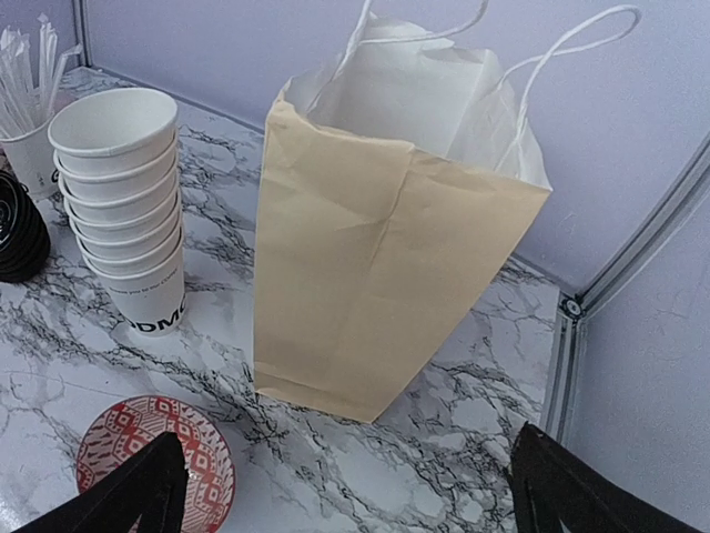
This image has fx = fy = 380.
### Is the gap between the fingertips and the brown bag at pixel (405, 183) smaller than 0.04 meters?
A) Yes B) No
B

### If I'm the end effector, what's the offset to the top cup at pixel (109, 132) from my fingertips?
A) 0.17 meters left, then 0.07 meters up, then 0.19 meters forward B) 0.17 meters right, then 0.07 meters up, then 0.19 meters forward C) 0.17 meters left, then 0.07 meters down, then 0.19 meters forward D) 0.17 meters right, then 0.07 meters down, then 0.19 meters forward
A

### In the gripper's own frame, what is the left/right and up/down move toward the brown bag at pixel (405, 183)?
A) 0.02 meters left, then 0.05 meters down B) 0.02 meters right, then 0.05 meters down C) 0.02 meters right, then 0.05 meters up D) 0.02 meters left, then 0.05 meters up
C

